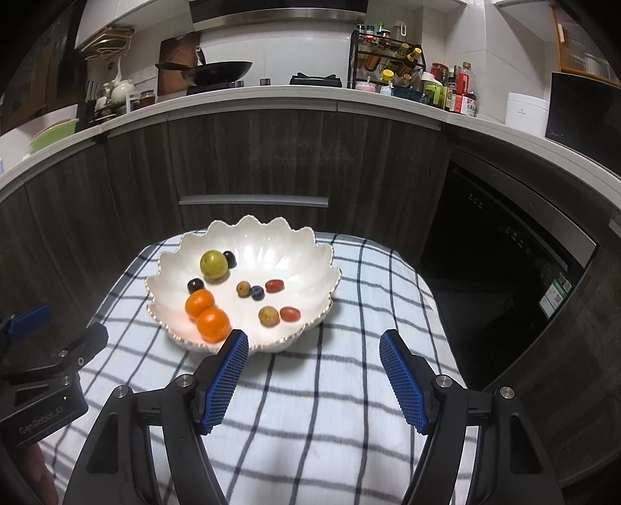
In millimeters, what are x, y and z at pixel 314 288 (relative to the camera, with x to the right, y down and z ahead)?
(0, 30, 356)

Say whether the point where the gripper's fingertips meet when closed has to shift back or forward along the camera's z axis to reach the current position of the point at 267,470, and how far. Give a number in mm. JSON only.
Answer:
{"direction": "forward", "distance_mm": 43}

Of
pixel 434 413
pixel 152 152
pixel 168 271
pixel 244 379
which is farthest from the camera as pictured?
pixel 152 152

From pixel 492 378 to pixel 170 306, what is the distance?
682mm

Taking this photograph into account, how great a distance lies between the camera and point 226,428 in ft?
0.67

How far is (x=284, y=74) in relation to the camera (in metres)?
0.92

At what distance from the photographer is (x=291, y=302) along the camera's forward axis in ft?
1.17

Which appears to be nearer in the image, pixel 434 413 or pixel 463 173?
pixel 434 413

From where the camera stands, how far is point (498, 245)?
450 millimetres

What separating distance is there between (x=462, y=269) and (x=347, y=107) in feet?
1.98

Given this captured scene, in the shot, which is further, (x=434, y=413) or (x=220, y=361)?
(x=220, y=361)

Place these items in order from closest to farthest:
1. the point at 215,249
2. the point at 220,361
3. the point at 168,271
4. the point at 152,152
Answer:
the point at 220,361, the point at 168,271, the point at 215,249, the point at 152,152

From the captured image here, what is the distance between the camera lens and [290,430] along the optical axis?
0.21 meters

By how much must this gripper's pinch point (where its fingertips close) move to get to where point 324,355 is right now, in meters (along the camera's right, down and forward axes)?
(0.012, 0.076, 0.165)

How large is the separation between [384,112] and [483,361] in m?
0.77

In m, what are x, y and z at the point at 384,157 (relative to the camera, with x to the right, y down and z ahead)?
(0.231, -0.364, 0.711)

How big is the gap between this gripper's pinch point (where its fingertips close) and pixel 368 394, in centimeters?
17.4

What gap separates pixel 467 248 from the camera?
1.936 ft

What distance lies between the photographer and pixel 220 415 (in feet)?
0.23

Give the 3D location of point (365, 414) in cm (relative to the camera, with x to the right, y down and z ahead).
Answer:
(5.7, 16.3, 22.8)

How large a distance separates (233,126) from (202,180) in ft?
0.76

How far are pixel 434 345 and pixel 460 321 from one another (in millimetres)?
414

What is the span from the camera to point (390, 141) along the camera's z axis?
0.67 meters

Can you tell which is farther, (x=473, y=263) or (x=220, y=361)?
(x=473, y=263)

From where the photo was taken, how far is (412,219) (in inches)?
33.47

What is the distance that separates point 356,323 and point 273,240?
8.23 inches

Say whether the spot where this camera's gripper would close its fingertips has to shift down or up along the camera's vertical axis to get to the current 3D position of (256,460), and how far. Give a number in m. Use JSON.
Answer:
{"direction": "down", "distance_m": 0.160}
